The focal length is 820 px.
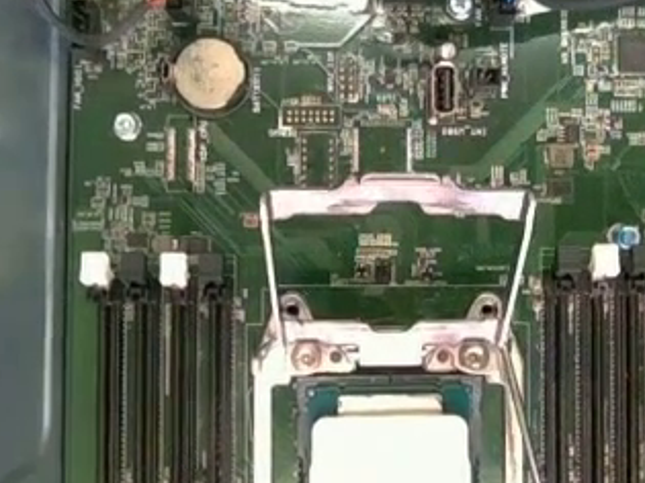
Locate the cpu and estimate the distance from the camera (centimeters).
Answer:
(390,479), 22.2 centimeters

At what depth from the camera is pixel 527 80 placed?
9.05 inches

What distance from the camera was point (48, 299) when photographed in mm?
226

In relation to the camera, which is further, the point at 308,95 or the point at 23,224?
the point at 308,95

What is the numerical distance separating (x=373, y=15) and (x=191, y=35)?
0.172 ft

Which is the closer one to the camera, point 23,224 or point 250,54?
point 23,224

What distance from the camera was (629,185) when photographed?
0.228 metres

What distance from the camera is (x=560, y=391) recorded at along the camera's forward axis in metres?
0.226

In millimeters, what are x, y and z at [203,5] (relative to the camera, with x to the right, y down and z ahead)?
(-34, -68, 234)

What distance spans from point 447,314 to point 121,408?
9.4cm

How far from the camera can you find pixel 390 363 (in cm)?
22.5

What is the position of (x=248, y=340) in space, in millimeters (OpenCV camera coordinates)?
(-20, 28, 231)

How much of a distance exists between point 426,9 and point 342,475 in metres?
0.133

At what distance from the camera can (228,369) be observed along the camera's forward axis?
22.9cm

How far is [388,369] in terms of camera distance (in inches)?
8.94

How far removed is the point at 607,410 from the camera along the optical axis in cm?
22.4

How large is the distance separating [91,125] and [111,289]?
0.156 feet
